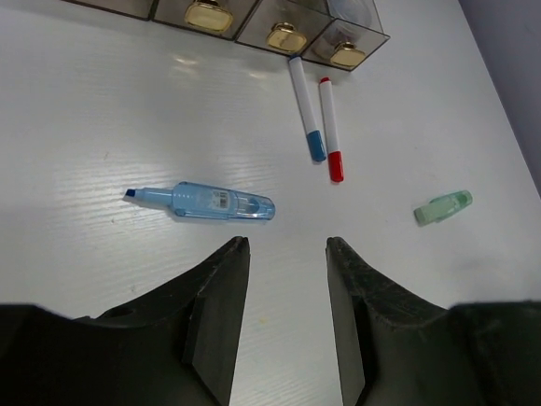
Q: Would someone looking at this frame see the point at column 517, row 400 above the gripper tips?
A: no
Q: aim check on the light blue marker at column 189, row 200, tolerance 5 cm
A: no
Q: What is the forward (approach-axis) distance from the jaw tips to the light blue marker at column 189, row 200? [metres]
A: 0.093 m
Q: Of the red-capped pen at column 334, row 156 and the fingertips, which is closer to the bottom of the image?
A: the fingertips
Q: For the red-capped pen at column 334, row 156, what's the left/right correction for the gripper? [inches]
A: right 1.6 in
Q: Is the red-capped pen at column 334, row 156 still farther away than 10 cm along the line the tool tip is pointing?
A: yes
